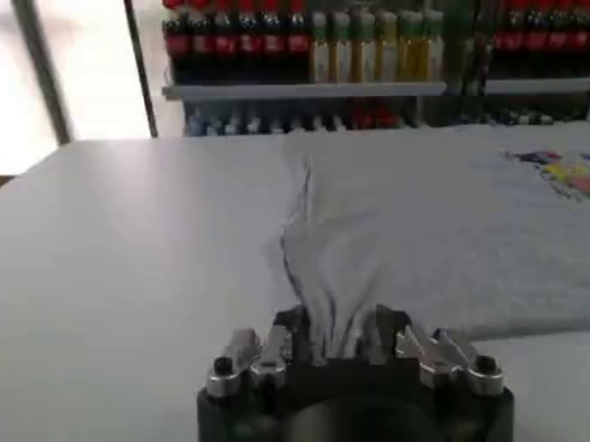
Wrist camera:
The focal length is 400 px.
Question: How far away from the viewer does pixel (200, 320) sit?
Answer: Around 0.24 metres

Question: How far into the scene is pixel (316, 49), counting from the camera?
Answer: Around 1.21 metres

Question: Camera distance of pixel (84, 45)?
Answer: Around 1.79 metres

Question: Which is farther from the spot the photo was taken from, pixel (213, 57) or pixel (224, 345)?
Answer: Pixel (213, 57)

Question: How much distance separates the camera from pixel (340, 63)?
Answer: Around 1.23 metres

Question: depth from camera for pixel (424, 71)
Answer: Around 1.25 metres

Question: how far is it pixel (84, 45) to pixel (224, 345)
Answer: Around 1.99 metres

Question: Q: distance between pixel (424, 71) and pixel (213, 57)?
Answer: Around 0.66 metres

